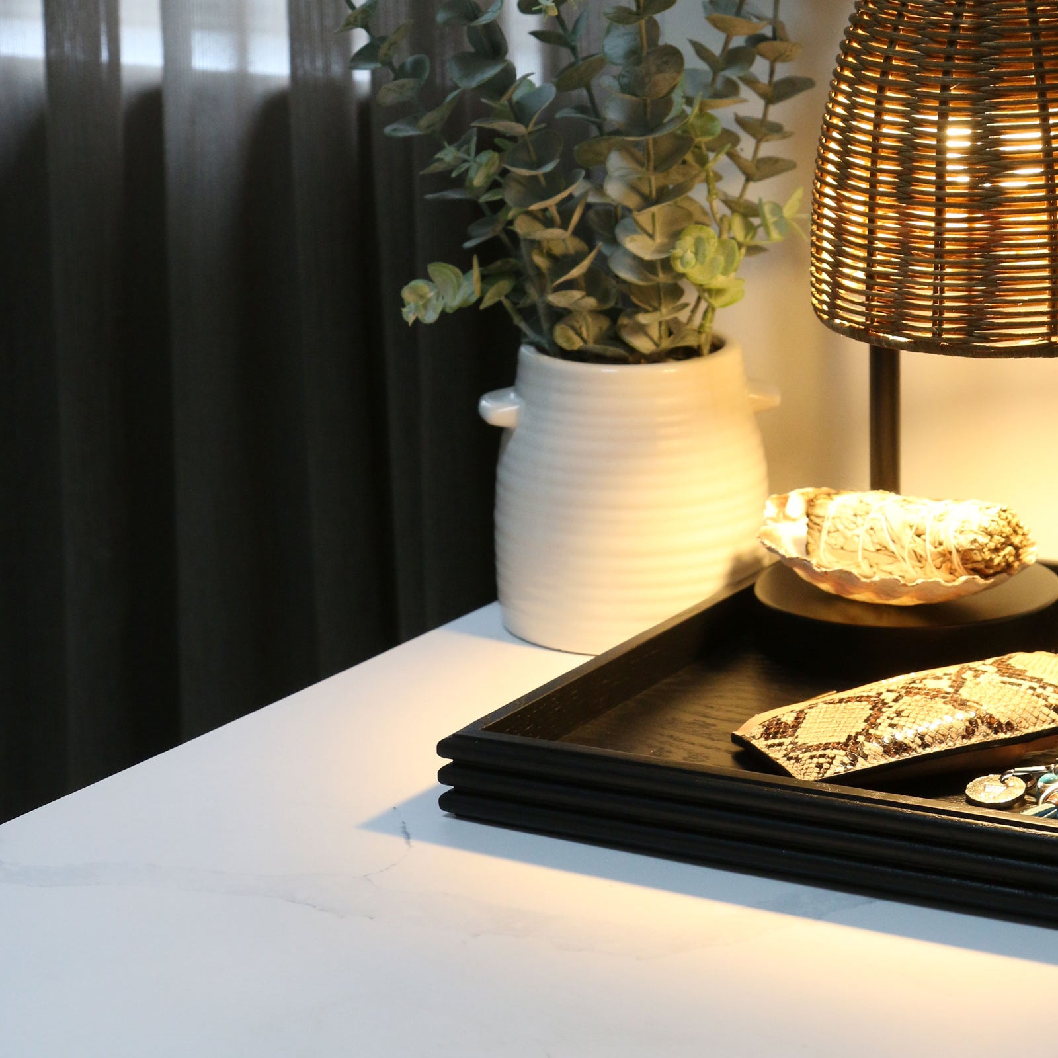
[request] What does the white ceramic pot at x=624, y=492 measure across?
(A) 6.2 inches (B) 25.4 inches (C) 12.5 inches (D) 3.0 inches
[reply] A
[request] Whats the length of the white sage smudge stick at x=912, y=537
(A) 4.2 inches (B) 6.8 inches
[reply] A
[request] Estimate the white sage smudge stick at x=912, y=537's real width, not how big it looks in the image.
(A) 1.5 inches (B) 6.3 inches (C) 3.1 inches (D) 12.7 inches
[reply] A
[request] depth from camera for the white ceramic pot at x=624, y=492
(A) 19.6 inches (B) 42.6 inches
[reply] B
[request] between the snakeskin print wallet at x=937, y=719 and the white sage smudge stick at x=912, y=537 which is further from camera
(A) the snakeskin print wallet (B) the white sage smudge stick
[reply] B
